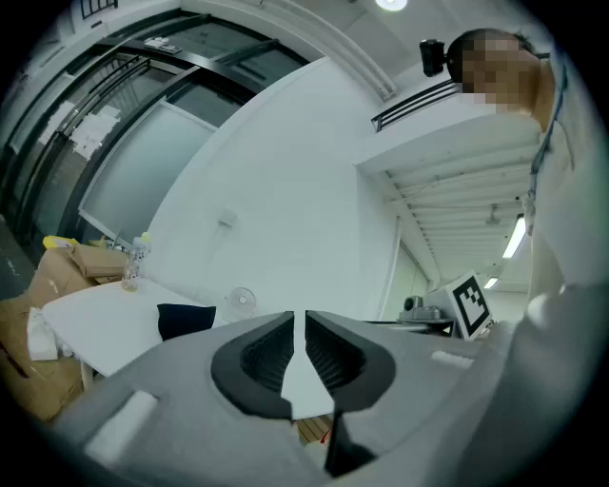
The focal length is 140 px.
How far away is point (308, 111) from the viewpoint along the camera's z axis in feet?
3.91

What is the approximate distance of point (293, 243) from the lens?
3.418 feet

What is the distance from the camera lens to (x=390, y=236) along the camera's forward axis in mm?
1959

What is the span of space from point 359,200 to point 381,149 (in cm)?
59.7

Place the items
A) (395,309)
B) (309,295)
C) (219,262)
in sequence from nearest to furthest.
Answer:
(219,262), (309,295), (395,309)

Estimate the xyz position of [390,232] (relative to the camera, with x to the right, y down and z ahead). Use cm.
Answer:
(133.6, -12.9, 197.3)

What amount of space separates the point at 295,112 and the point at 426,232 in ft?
10.67

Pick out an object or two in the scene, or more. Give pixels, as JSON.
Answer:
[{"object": "bag", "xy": [185, 320]}]

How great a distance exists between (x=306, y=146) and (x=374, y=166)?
826 millimetres

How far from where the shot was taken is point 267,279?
36.38 inches

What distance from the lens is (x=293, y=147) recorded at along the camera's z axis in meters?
1.08

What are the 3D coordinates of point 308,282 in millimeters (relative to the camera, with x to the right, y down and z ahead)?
(52, 329, 1100)

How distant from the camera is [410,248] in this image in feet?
9.20

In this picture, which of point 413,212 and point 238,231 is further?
point 413,212

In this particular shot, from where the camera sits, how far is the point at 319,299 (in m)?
1.15

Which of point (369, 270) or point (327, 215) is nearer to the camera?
point (327, 215)

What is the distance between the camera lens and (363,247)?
1.52m

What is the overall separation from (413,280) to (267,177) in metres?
4.12
